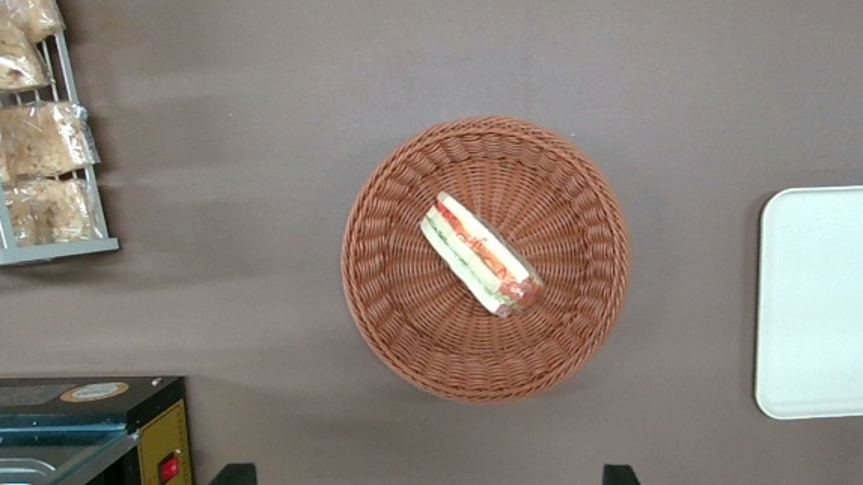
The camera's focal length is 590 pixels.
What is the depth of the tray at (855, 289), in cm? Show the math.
Physical size: about 25.5 cm
Edges: (855, 187), (855, 414)
Apparent size = 414 - 187 = 227 px
Distance from the camera = focal length * physical size / apparent size = 590 * 25.5 / 227 = 66.3 cm
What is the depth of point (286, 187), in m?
0.61
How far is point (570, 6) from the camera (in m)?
0.59
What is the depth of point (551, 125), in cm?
60.6
